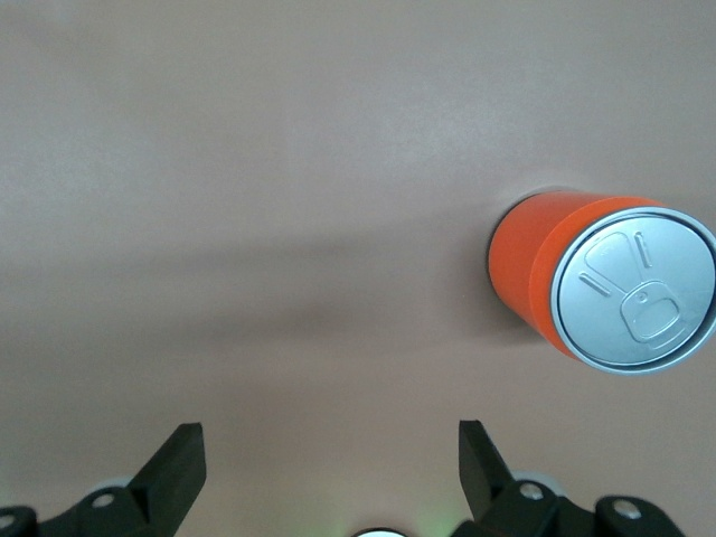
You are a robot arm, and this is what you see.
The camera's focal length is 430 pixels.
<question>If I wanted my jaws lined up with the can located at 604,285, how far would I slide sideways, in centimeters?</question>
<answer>right: 24.1</answer>
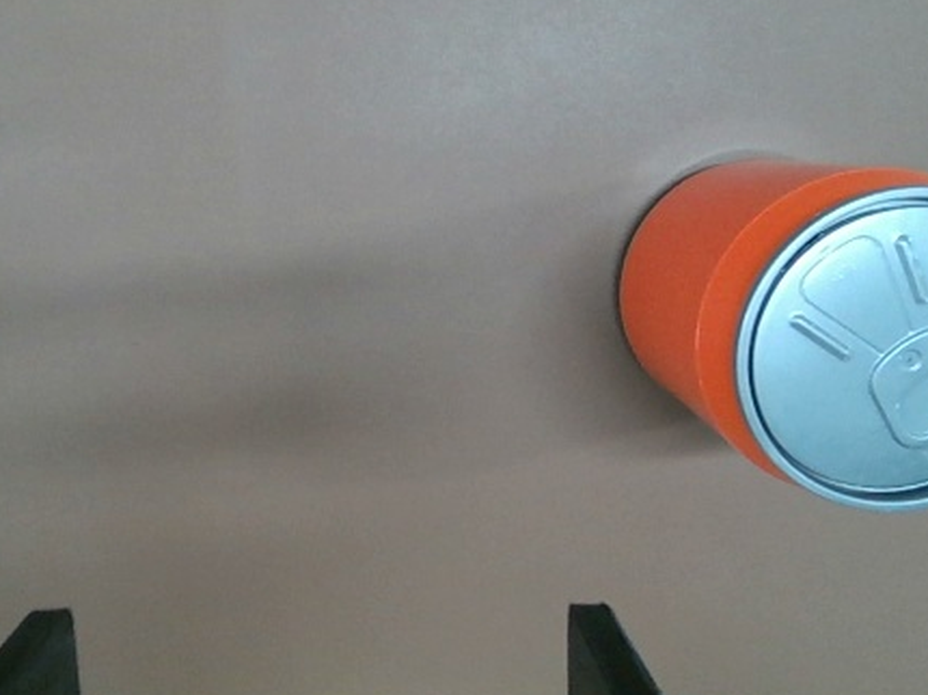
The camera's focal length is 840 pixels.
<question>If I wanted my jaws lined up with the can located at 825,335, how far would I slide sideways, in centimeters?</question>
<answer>right: 23.1</answer>
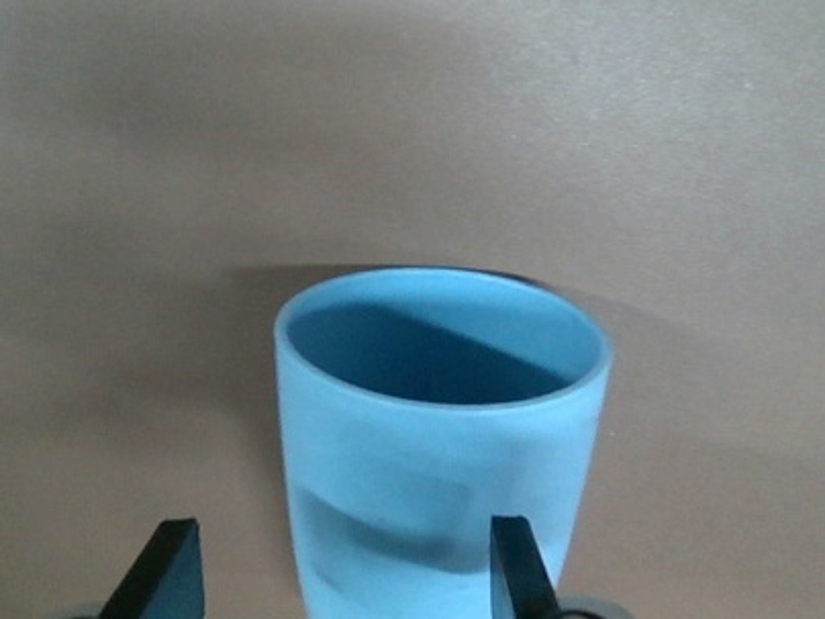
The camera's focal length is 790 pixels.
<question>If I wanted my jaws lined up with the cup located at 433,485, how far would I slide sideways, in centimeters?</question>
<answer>right: 1.7</answer>
